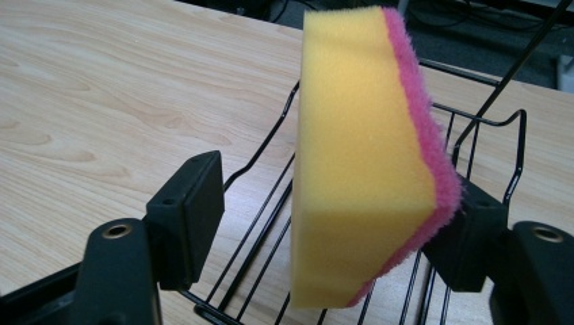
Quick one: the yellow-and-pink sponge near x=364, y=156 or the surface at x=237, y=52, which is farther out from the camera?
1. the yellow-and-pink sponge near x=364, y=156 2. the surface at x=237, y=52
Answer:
2. the surface at x=237, y=52
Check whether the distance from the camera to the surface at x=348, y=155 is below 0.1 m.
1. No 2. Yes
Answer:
2. Yes
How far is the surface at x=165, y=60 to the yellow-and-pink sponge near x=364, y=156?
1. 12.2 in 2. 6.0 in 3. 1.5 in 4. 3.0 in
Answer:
1. 12.2 in
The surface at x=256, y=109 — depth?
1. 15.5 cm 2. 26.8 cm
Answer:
2. 26.8 cm
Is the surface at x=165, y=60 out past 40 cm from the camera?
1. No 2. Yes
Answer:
1. No
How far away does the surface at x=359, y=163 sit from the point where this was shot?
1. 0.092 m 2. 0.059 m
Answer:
2. 0.059 m
